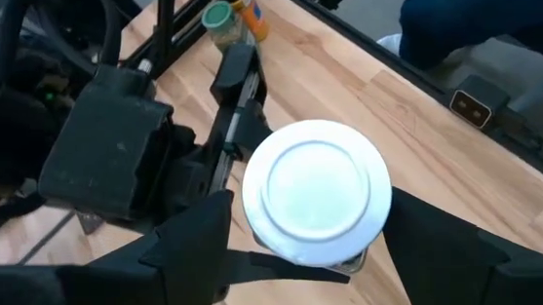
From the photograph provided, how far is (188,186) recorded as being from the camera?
0.521ft

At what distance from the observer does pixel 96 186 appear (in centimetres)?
11.3

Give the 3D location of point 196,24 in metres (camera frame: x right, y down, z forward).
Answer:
(-0.134, -0.229, 0.565)

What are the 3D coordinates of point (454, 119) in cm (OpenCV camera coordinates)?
(21.9, -4.0, 36.9)

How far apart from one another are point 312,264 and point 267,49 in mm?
465

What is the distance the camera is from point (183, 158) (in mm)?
165

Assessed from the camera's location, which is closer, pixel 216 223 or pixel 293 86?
pixel 216 223

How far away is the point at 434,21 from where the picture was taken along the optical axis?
66.4cm

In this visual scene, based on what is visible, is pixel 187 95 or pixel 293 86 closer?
pixel 293 86

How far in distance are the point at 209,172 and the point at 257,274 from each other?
2.31 inches

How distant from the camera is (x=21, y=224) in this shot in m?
0.567

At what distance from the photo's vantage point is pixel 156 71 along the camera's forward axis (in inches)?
22.27

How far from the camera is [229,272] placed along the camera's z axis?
6.16 inches

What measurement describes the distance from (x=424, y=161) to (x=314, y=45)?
23.7cm

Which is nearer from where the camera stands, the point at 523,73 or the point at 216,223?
the point at 216,223

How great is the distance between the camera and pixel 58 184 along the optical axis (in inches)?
4.38

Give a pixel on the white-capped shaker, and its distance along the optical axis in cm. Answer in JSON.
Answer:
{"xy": [317, 193], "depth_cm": 9.1}

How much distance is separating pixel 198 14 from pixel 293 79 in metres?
0.250
